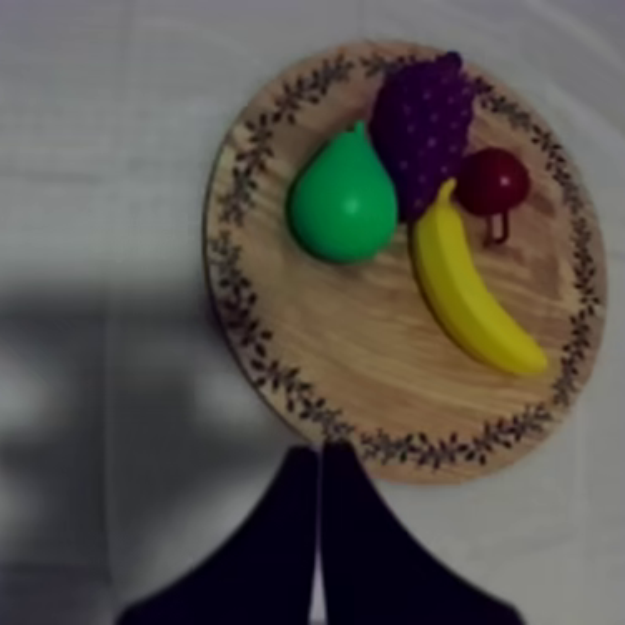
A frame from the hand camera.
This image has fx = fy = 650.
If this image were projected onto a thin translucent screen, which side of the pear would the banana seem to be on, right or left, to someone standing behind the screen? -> Left
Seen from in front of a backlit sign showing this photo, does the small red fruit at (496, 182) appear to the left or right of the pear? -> Right
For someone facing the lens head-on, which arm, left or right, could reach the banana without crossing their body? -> Left
